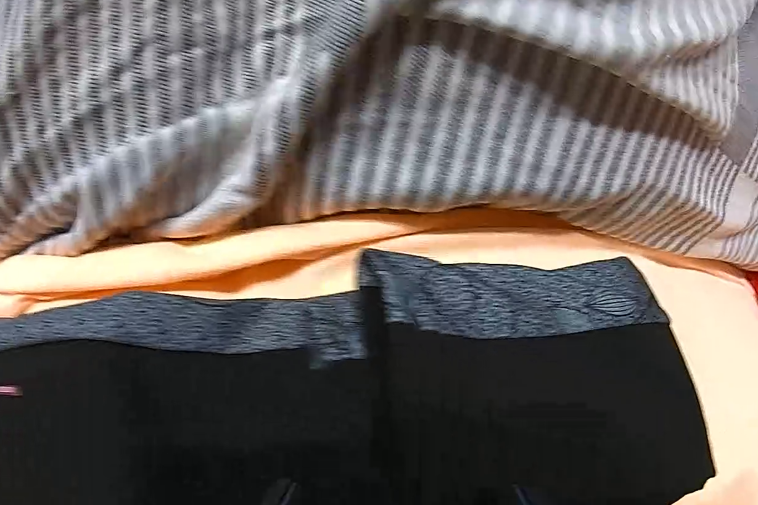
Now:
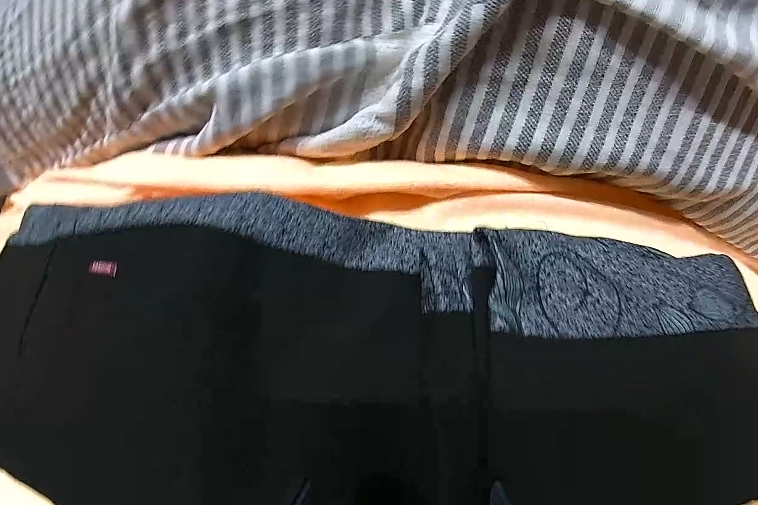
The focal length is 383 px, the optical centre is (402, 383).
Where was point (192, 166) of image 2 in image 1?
[71, 266]
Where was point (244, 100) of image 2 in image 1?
[106, 192]
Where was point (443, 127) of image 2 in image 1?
[306, 186]
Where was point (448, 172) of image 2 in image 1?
[317, 232]
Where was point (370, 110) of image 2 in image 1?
[228, 183]
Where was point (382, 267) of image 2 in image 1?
[263, 346]
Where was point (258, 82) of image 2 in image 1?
[117, 173]
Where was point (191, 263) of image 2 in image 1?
[82, 379]
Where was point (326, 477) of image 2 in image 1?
out of view
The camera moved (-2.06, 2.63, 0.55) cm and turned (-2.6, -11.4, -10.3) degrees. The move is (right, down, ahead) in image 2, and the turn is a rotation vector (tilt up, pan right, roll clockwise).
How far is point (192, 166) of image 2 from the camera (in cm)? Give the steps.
Match in image 1: (71, 266)
Lens distortion: too large to triangulate
Depth ≈ 19.7 cm
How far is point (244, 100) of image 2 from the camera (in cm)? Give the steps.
Match in image 1: (106, 192)
Lens distortion: too large to triangulate
Depth ≈ 16.7 cm
